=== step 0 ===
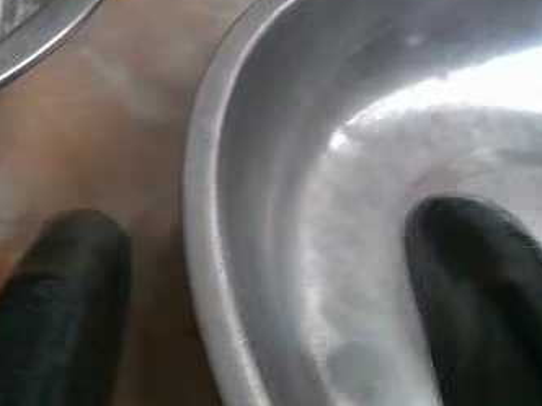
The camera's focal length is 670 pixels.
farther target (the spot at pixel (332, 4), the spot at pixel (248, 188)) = the spot at pixel (332, 4)
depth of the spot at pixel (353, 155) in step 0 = 15.2 cm
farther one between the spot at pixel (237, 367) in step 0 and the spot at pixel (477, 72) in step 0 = the spot at pixel (477, 72) in step 0
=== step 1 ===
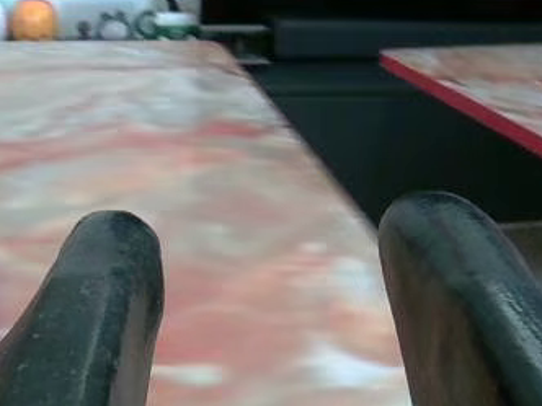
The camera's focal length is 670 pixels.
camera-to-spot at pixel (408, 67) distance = 84.8 cm
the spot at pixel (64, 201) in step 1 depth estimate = 44.1 cm
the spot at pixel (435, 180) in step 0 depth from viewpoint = 15.8 cm
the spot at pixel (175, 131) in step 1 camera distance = 58.0 cm
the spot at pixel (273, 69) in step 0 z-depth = 13.5 cm
